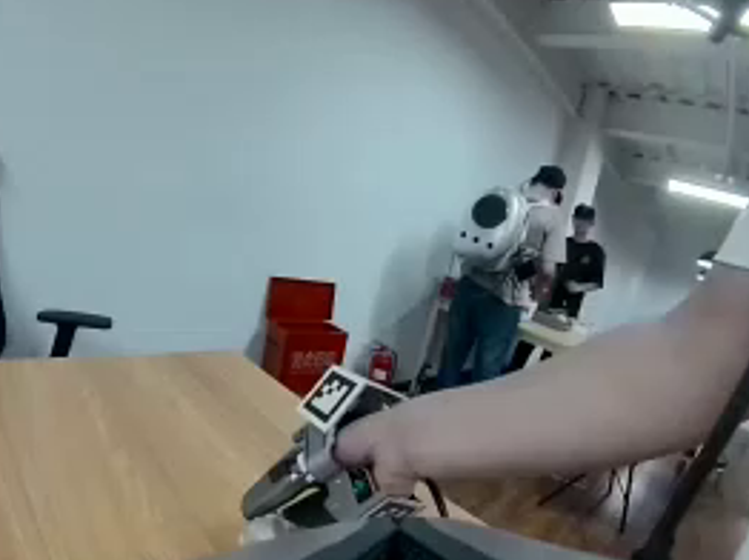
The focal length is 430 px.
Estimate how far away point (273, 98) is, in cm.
142.0
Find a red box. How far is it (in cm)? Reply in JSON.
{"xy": [304, 341], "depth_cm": 174.7}
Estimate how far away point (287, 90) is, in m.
1.443
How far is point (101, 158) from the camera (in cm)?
107.4
